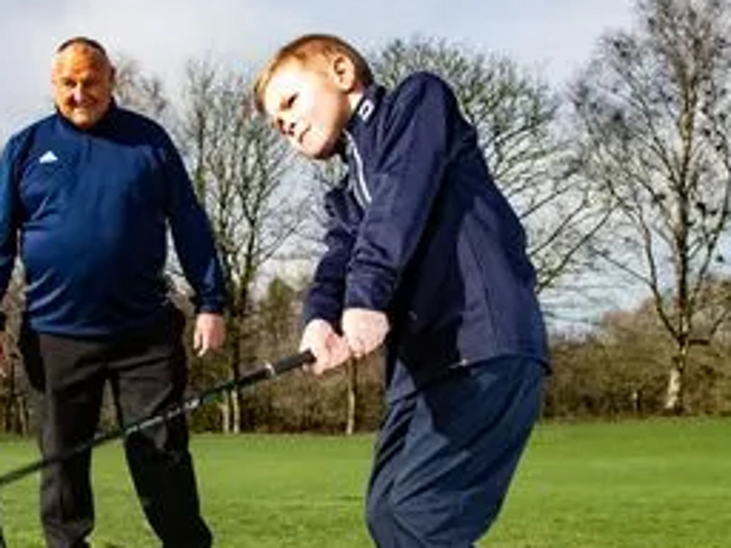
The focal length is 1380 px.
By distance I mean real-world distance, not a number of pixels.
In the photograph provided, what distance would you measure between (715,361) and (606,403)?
477cm

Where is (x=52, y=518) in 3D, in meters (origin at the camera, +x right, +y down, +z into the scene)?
(-1.42, 1.11, 6.16)

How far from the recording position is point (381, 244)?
3631 millimetres

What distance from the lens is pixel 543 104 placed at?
4660cm

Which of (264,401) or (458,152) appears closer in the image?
(458,152)

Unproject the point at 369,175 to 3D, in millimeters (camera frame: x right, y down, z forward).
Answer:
(9, -276, 3905)

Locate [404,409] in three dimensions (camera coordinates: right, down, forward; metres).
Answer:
(0.11, 0.38, 3.91)

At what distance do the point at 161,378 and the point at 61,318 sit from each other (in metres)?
0.53

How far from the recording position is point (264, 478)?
18277 mm

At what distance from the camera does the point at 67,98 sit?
245 inches

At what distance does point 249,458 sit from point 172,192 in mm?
19314

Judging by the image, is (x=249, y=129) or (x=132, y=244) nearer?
(x=132, y=244)

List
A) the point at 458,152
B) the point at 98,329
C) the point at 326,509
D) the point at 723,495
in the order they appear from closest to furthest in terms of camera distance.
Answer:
1. the point at 458,152
2. the point at 98,329
3. the point at 326,509
4. the point at 723,495

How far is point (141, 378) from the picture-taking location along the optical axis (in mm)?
6258

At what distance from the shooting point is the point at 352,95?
4078mm

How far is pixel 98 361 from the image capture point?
6.23 m

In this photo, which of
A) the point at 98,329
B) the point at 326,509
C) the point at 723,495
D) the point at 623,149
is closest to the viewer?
the point at 98,329

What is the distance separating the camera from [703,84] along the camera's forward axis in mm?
45342

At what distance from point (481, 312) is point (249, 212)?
46.7 m

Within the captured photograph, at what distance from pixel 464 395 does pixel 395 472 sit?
319 mm

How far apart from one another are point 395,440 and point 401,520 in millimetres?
257

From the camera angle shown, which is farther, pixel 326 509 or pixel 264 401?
pixel 264 401

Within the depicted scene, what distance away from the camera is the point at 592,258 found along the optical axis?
46.6m
